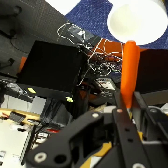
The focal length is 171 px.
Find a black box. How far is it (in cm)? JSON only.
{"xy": [49, 67], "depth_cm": 163.5}
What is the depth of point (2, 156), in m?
3.245
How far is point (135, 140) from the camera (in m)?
0.088
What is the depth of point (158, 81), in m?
1.293
